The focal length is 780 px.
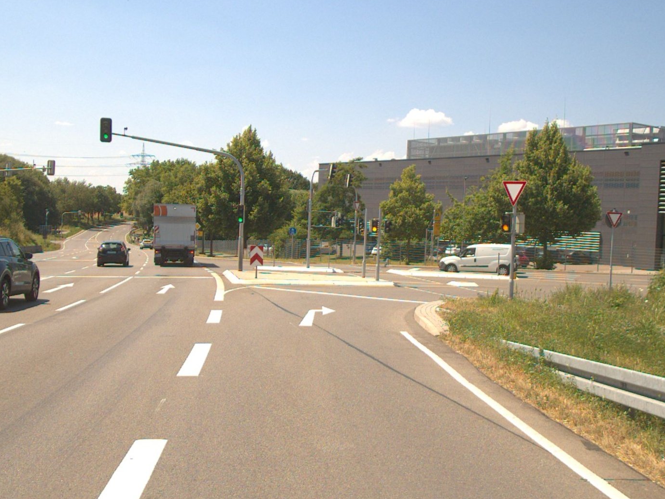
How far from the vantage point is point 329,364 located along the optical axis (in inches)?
391

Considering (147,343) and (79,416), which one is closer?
(79,416)

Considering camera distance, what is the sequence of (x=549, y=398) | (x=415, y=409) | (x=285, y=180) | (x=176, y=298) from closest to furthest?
(x=415, y=409) → (x=549, y=398) → (x=176, y=298) → (x=285, y=180)

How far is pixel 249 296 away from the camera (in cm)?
2231

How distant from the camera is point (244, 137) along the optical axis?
71320mm

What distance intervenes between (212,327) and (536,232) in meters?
47.2

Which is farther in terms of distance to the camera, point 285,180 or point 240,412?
point 285,180

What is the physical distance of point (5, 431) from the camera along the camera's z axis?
20.2 feet

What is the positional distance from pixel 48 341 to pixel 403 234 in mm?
50959

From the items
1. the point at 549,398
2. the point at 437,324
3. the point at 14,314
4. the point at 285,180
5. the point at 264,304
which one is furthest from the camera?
the point at 285,180

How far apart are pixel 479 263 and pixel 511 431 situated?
1642 inches

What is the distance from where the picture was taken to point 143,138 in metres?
36.2

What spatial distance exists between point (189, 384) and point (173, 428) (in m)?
1.80

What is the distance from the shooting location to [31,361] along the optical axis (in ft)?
32.2

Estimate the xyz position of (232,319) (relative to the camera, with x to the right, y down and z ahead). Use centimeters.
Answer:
(-201, 133, 1562)

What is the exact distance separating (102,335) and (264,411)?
20.9 feet

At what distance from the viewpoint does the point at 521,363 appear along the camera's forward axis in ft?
31.7

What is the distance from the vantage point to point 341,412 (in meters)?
7.10

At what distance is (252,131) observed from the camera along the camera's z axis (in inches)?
2808

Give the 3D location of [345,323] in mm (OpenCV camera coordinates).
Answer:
(243, 1372, 15142)

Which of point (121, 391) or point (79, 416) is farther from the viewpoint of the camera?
point (121, 391)

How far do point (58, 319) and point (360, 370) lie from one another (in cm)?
791

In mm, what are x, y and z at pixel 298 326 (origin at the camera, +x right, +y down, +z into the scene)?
(-633, 1357, 14442)
